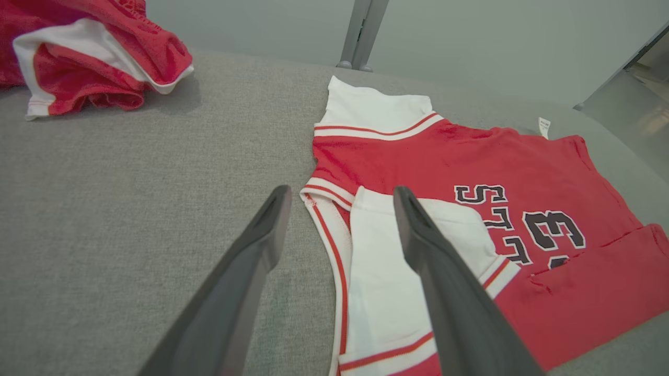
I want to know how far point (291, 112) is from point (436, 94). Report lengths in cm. Approx. 24.1 cm.
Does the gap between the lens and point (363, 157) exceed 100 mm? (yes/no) Yes.
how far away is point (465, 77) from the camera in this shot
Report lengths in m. Approx. 0.769 m.
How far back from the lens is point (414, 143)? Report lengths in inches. Approx. 10.9 in.
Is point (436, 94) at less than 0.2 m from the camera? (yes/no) No.
